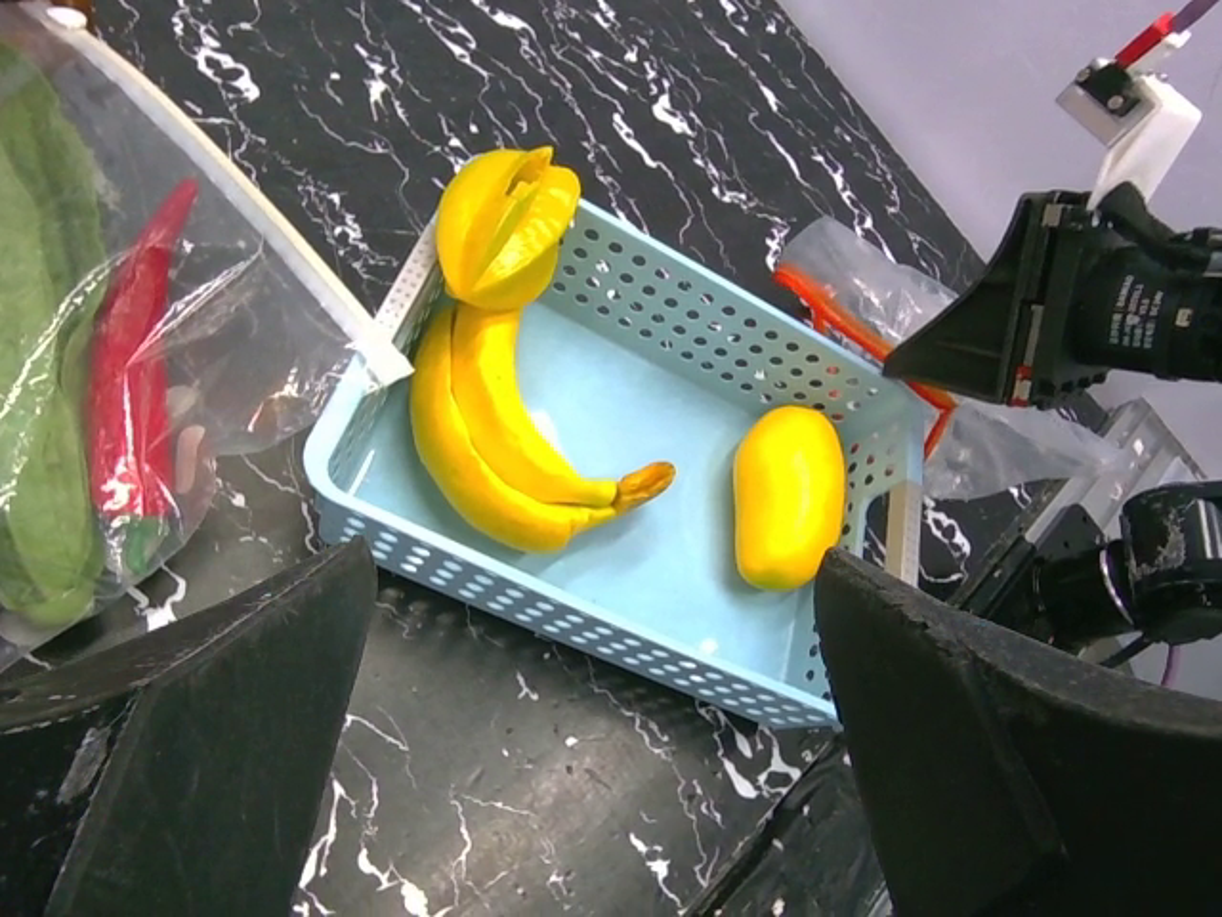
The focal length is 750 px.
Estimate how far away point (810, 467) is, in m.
0.43
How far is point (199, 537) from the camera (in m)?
0.33
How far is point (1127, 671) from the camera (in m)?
0.55
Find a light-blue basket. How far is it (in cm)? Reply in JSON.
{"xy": [652, 362], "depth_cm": 47.8}
